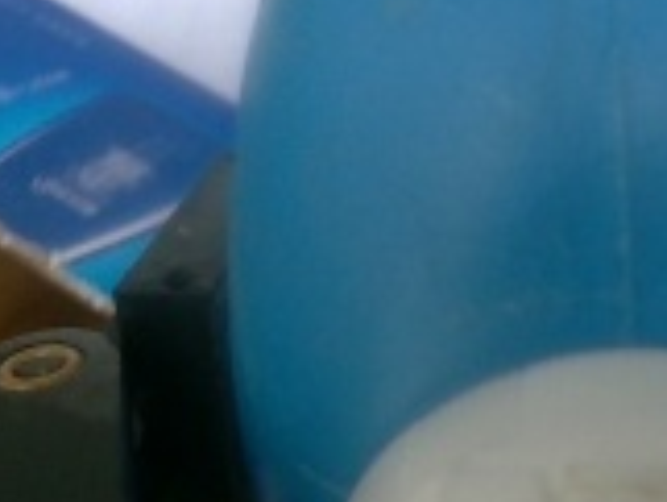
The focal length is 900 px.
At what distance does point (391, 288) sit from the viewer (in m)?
0.066

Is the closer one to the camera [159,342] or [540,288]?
[540,288]

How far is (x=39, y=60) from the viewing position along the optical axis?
36.8 centimetres

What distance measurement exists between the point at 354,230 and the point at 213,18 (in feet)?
1.151

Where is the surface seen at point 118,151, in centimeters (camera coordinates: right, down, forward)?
(-7.6, -3.7, 33.8)

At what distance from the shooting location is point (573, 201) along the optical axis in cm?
6.2

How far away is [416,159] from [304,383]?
1.9 centimetres

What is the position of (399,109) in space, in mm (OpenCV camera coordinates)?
(5, -11, 67)

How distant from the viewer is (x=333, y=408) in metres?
0.069

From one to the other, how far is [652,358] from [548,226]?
0.011 metres

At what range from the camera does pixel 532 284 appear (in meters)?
0.063

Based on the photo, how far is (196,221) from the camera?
93mm

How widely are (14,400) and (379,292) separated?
3.0 cm

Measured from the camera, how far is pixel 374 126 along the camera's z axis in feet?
0.221

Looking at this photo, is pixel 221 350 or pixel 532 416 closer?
pixel 532 416

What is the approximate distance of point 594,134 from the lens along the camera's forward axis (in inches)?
2.43

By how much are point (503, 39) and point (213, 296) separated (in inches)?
1.36

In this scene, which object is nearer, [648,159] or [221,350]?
[648,159]

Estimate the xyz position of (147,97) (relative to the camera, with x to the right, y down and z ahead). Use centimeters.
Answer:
(-7.5, -6.4, 38.3)

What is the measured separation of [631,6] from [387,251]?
2.5 cm

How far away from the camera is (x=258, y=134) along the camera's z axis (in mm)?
75
